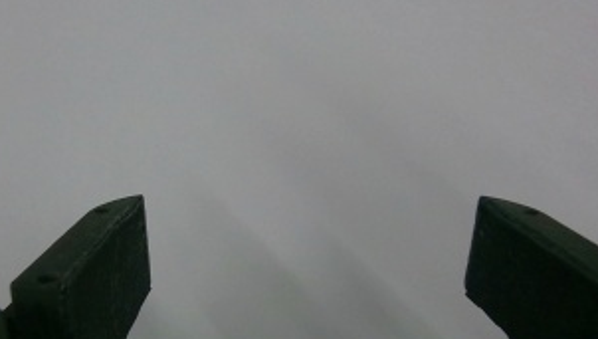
| more remote of point <341, 157> and point <563, 324> | point <341, 157> |
| viewer distance to point <78, 141> (centimetres) | 14 |
| camera range to point <292, 213> (centimetres) | 14 |
| shallower of point <434, 4> and point <404, 119> | point <404, 119> |
| point <167, 199> camera distance (centimetres) | 14 |
| measured distance point <404, 119> to point <292, 213> (centimetres) | 6 |
